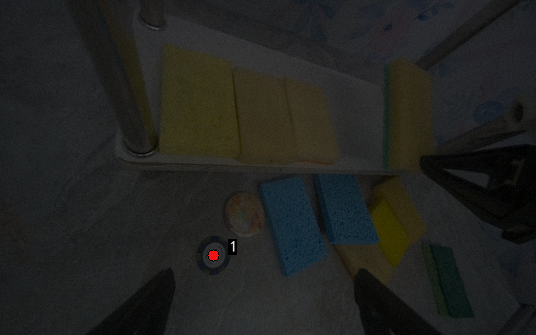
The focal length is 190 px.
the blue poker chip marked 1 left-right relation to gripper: Left
